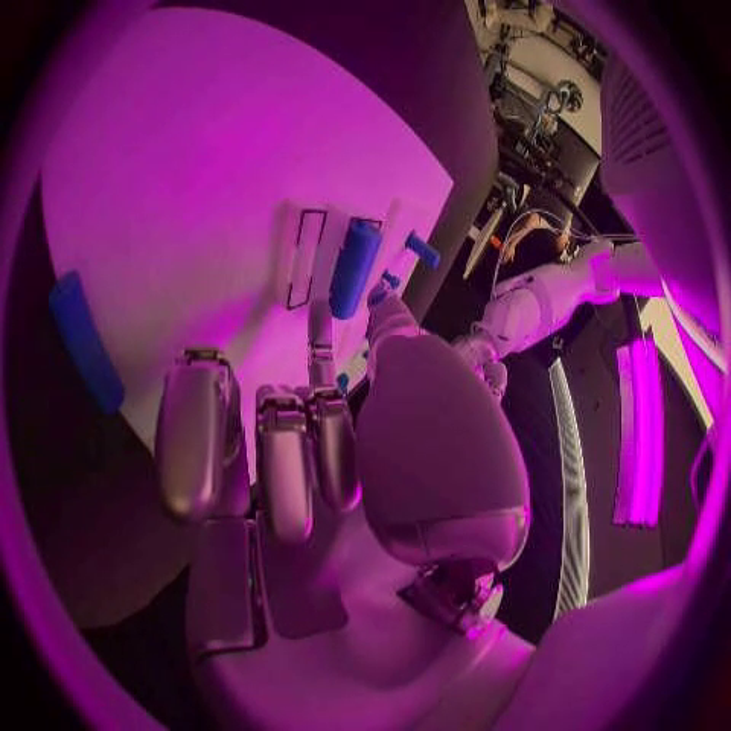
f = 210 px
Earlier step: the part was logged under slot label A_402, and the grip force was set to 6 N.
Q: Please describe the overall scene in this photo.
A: A robotic hand with several jointed fingers is seen close up in front of a pale surface that holds several blue objects. The view is circular and strongly tinted magenta. A robot arm and a cluttered background are visible on the right.
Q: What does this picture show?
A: It shows a robotic hand near a pale surface with blue cylindrical and bar-like pieces, under magenta lighting.
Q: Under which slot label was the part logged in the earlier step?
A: The part was logged under slot label A_402.
Q: Is the spot at pixel (223, 186) more in the foreground than the block at (352, 267)?
A: yes
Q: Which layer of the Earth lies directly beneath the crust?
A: The mantle
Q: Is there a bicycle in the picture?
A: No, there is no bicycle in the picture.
